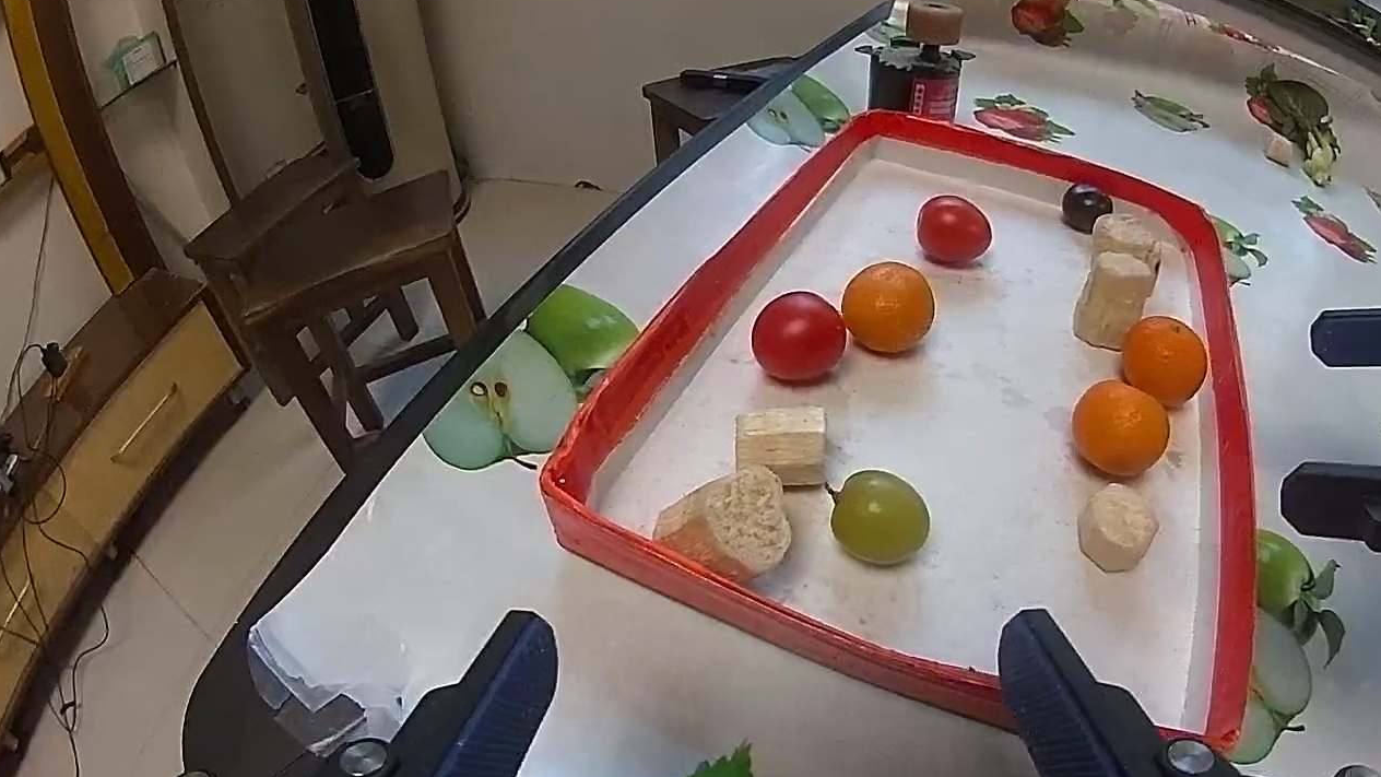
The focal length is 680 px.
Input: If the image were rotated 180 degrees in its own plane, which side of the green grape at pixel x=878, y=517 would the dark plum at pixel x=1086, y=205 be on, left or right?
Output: left
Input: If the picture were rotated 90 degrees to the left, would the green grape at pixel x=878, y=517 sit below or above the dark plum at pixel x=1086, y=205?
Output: below
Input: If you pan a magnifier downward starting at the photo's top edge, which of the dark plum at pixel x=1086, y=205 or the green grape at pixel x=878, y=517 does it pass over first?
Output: the dark plum
